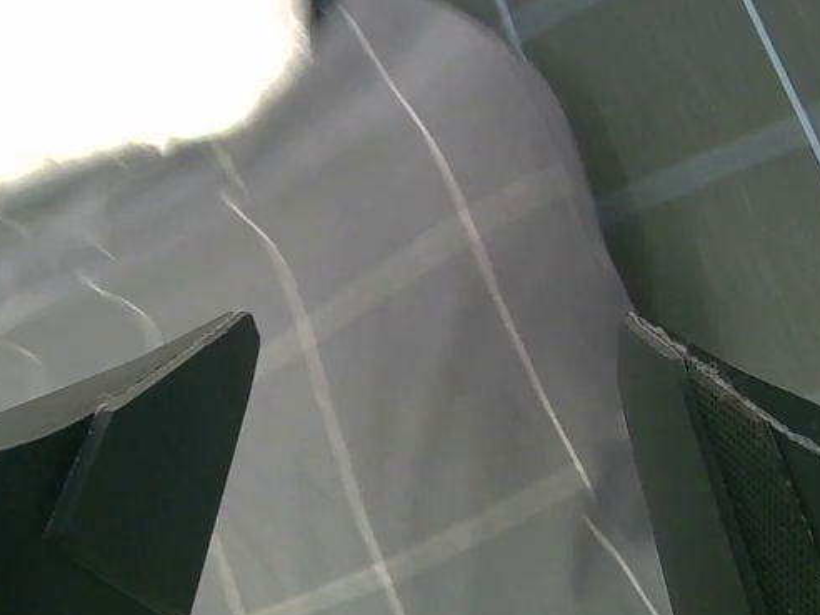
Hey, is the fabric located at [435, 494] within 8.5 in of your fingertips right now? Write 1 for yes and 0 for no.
1

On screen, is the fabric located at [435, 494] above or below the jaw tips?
below

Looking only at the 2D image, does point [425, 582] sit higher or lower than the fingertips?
lower

